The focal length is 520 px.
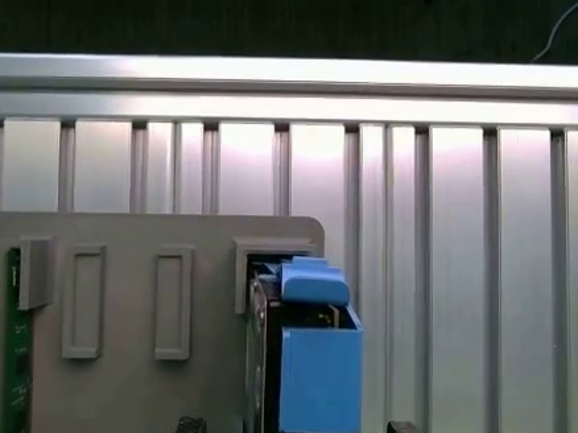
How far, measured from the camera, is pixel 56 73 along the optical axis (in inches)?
11.07

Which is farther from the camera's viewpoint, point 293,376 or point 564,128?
point 564,128

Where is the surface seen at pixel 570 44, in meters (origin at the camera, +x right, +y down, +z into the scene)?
(0.630, -0.386, 1.187)

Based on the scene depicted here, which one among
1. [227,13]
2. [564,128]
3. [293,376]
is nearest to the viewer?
[293,376]

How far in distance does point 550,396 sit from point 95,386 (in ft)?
0.828

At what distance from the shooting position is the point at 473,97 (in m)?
0.306

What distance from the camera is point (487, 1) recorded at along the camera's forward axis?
1.172m

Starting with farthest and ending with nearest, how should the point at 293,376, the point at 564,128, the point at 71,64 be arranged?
1. the point at 564,128
2. the point at 71,64
3. the point at 293,376

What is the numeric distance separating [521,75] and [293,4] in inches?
36.20

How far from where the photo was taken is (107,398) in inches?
10.65

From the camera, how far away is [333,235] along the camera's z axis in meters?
0.293

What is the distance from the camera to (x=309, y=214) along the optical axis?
29.2 cm

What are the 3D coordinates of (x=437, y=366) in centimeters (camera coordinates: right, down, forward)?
(8.3, 8.4, 29.6)

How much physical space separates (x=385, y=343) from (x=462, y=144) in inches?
4.76

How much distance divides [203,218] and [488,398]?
189mm

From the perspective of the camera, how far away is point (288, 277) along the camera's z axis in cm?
13.0

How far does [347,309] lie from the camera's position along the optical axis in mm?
137

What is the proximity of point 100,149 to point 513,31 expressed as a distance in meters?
1.140

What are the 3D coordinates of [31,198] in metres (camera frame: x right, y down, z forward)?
(-0.141, -0.010, 0.278)

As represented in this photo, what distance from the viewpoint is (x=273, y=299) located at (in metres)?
0.137

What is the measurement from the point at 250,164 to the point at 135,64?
85 mm

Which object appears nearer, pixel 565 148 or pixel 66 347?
pixel 66 347

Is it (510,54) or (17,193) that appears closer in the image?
(17,193)
